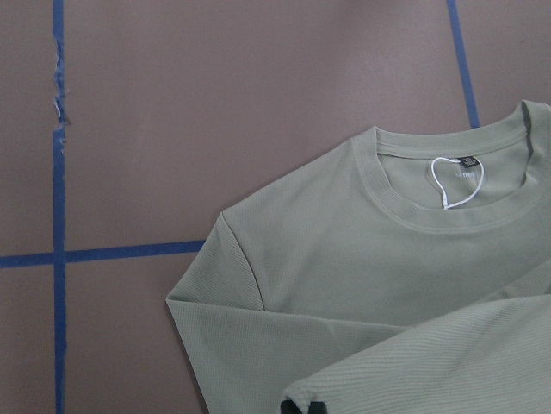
**Judging from the image, how far is pixel (382,166) from pixel (152,308)? In inches, please. Reply in plain English.**
Roughly 10in.

**distance pixel (348,132) and pixel (213,210)
In inches, please. Reply in plain English.**
I'd say 6in.

**depth from camera for pixel (279,28)
In inches, please. Reply in plain English.**
Looks like 16in.

**Compute the depth of pixel (254,189) in camera coordinates. In inches, please. Reply in plain English.**
Roughly 15in from the viewpoint.

